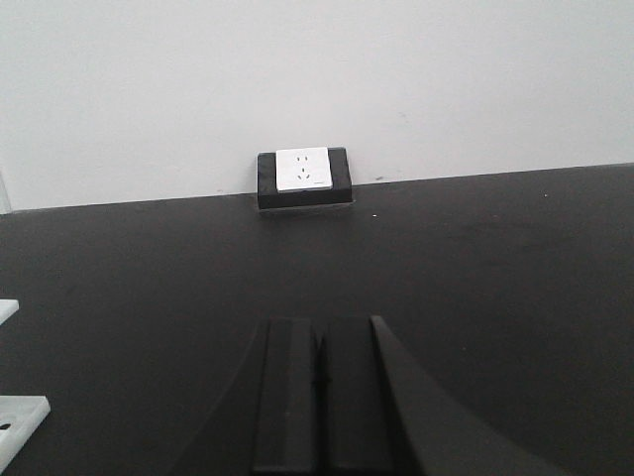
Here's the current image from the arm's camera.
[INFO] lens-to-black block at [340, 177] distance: 75 centimeters
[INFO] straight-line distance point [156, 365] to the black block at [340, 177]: 43 centimeters
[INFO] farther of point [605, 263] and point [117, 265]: point [117, 265]
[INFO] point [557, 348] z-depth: 38 centimeters
